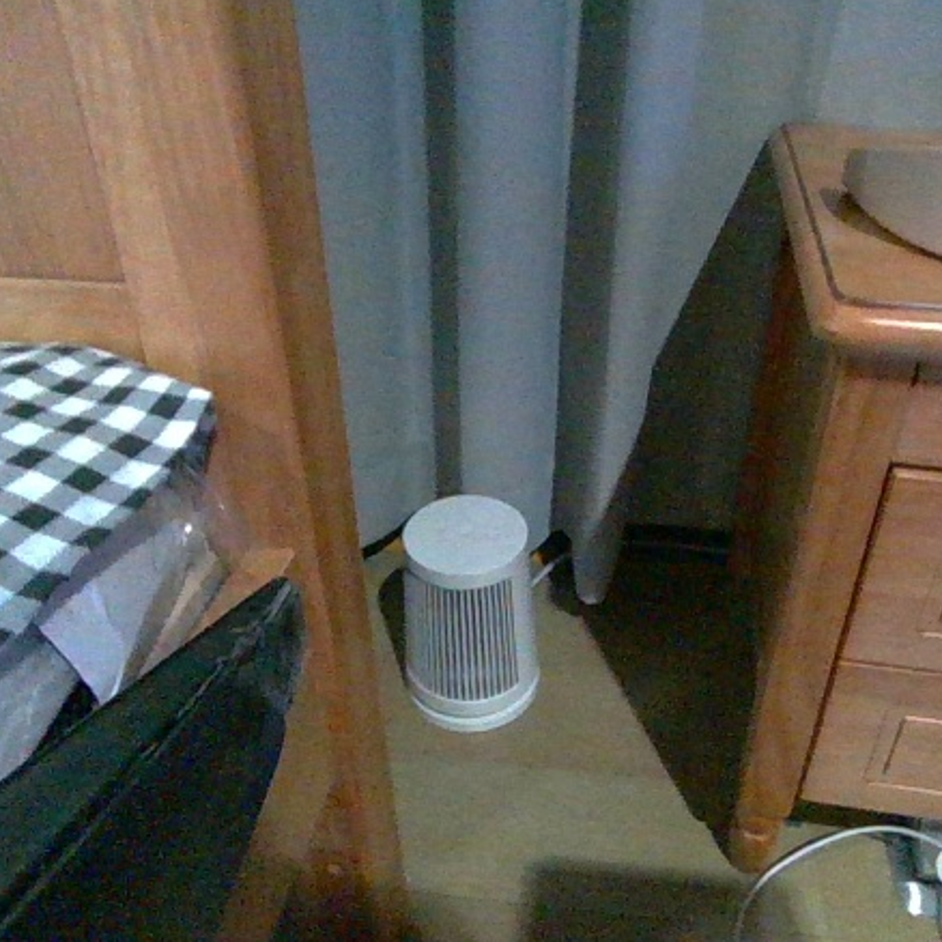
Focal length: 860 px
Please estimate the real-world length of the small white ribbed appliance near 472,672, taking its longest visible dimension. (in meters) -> Approximately 0.226 m.
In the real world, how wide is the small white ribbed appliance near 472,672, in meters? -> Approximately 0.115 m.
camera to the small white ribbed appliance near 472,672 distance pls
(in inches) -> Approximately 31.8 in.
